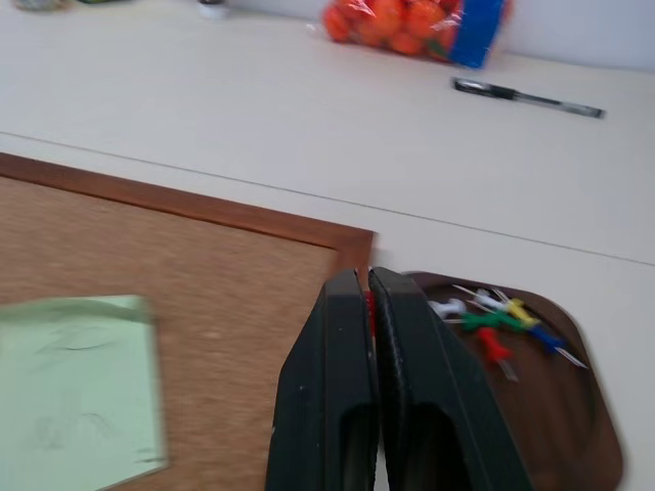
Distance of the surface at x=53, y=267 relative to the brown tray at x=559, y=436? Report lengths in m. 0.211 m
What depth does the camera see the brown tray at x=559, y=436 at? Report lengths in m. 0.141 m
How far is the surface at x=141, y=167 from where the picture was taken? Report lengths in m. 0.256 m
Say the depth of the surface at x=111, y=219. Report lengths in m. 0.199 m
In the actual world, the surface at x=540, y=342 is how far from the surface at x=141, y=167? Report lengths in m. 0.244 m
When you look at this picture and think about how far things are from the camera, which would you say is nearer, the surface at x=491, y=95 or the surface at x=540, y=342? the surface at x=540, y=342
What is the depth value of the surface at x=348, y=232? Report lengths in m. 0.206 m
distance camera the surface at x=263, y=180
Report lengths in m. 0.259 m
